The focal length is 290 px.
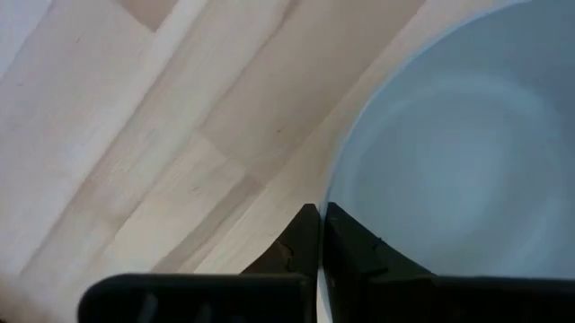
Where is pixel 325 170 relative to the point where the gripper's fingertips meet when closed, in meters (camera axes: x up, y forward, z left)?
(0.016, 0.047, -0.009)

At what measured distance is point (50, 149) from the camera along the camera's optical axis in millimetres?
157

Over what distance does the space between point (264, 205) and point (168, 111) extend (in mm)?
71

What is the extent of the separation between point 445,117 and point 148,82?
14.8 cm

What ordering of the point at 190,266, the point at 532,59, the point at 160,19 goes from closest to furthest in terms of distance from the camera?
the point at 532,59 → the point at 160,19 → the point at 190,266

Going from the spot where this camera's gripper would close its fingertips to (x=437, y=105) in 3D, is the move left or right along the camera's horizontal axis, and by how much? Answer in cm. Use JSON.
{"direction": "right", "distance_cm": 5.6}

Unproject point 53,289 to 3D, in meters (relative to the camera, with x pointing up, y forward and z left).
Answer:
(-0.074, 0.170, 0.140)

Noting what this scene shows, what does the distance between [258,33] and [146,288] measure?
137 mm

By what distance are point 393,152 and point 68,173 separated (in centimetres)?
17.2

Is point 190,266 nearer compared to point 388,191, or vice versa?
point 388,191

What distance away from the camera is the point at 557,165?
0.141 metres

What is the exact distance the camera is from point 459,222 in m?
0.148

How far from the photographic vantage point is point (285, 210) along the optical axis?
160 mm

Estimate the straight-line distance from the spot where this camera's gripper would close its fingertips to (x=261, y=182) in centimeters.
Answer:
5.5

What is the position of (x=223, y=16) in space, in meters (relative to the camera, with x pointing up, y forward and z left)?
(0.074, 0.144, 0.033)

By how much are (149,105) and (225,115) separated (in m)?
0.041

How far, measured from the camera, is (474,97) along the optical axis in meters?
0.131

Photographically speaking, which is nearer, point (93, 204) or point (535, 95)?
point (535, 95)

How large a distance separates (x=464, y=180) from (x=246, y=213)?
0.113 metres

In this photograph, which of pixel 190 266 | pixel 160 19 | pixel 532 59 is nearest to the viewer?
pixel 532 59

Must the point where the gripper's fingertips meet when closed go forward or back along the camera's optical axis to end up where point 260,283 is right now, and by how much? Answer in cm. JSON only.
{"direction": "back", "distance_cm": 7.5}

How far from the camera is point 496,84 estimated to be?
128 millimetres

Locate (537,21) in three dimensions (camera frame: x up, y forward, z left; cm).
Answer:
(5.5, 11.1, -9.5)

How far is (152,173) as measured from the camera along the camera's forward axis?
0.518 ft

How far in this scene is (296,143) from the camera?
0.154m

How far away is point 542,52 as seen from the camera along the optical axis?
0.119 metres

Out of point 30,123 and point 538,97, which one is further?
point 30,123
